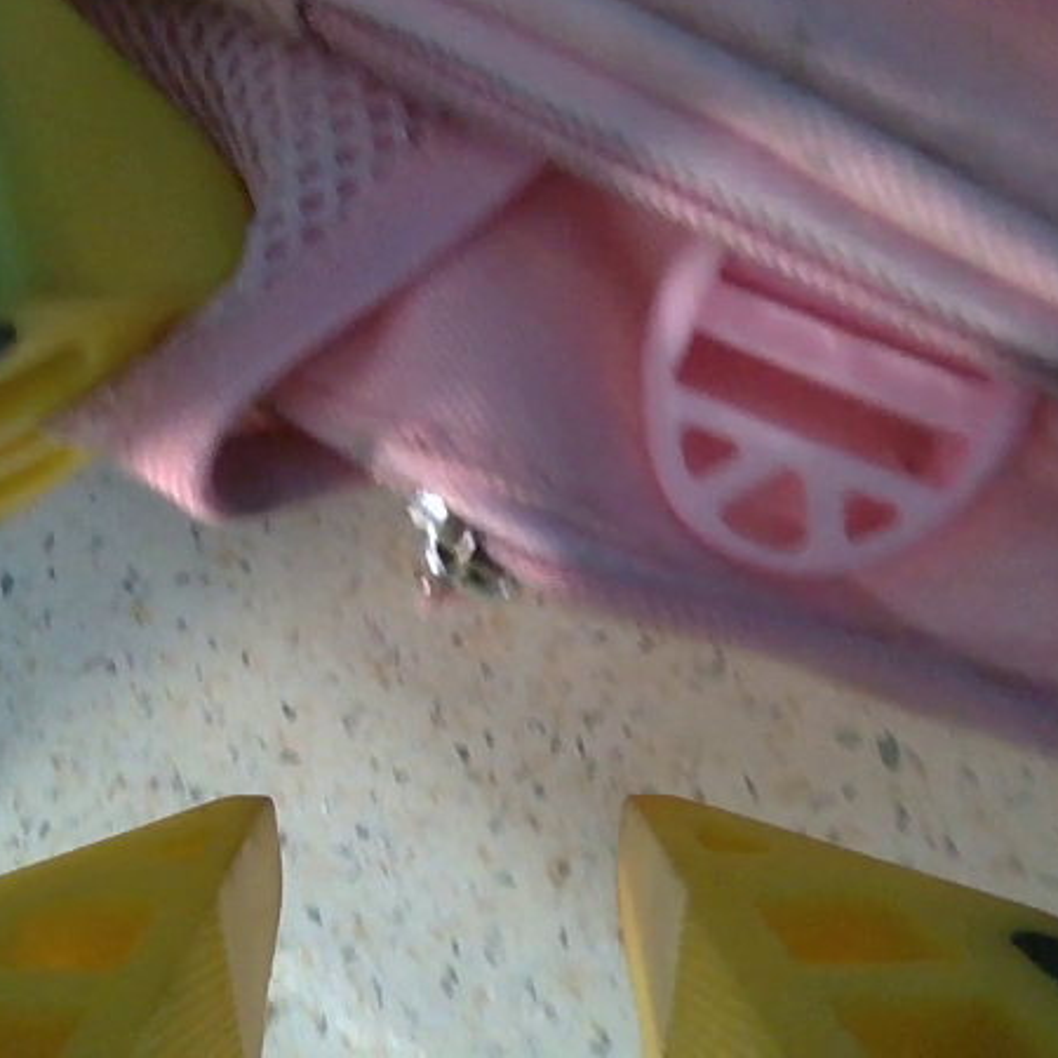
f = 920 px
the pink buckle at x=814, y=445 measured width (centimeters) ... 2.9
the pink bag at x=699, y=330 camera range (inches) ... 3.1
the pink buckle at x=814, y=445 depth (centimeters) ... 7.8
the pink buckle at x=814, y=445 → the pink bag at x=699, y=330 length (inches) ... 0.5
